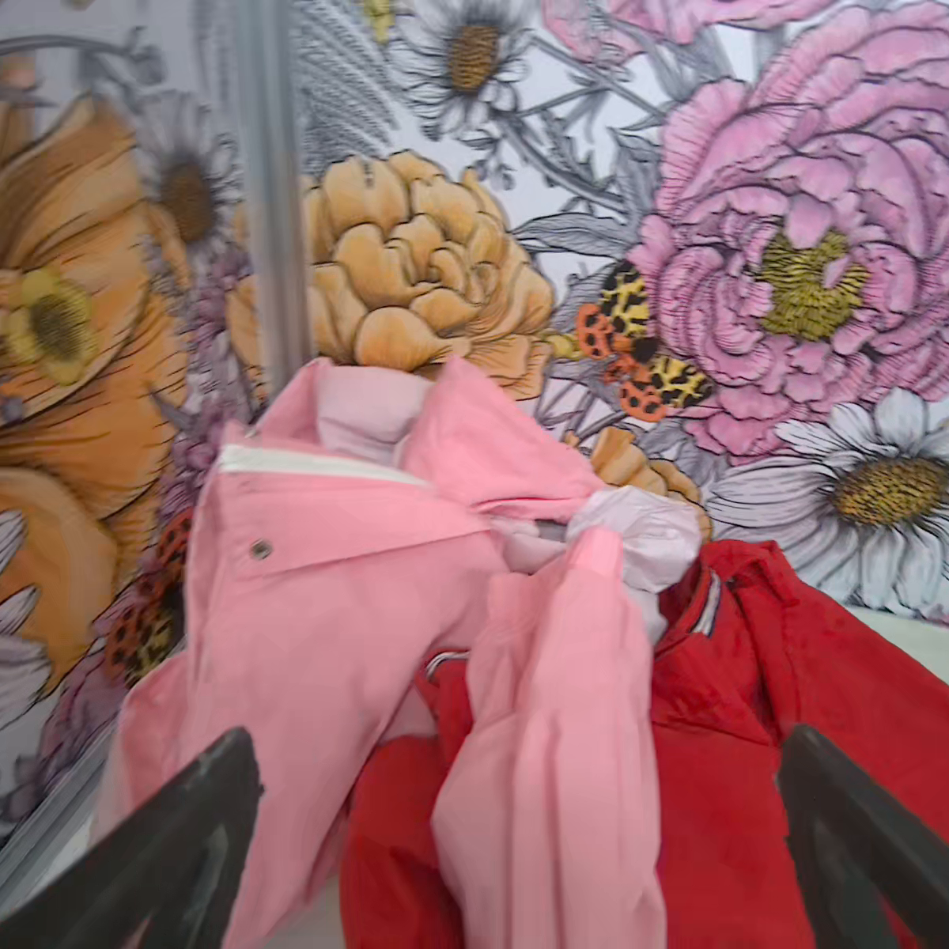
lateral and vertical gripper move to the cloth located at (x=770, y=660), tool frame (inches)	8 to the right, then 10 down
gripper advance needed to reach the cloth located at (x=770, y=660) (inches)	10
